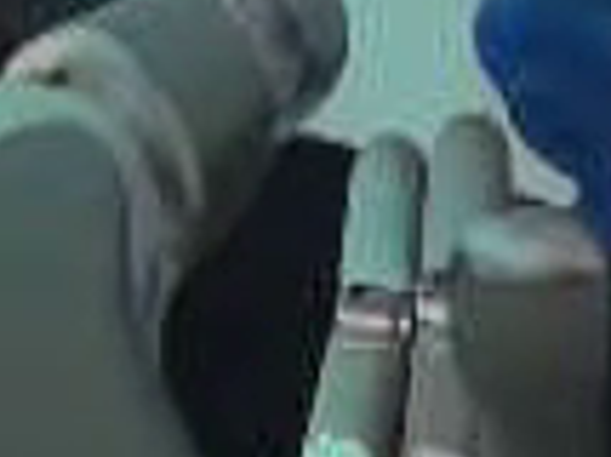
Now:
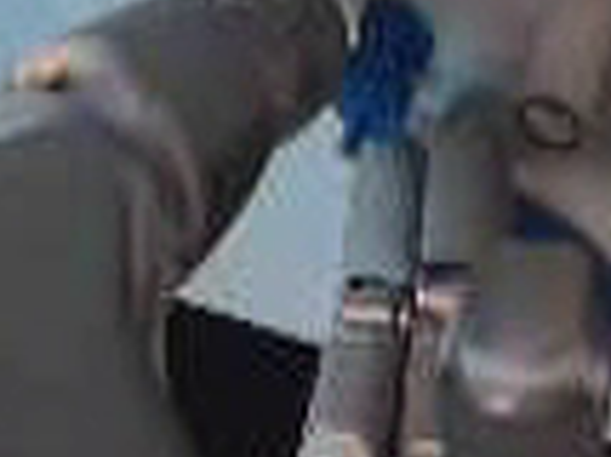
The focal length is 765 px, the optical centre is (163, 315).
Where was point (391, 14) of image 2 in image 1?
out of view
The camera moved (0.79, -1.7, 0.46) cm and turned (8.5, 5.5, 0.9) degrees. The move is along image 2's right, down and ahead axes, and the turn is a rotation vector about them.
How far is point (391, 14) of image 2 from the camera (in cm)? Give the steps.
Match in image 1: out of view, so can't triangulate
Depth ≈ 10.4 cm
